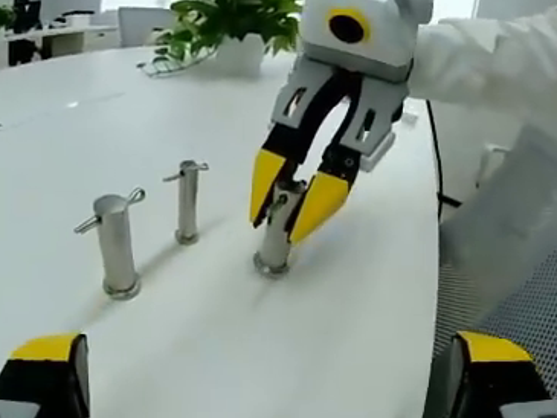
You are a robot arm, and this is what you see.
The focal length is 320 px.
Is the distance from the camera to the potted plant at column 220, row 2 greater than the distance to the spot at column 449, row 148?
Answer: No
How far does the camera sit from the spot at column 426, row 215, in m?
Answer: 0.364 m
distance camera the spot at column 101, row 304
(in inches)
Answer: 6.9 in
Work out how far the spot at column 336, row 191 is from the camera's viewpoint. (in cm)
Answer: 19.4 cm
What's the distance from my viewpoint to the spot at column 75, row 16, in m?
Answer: 2.547 m
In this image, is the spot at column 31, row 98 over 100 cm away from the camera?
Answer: No
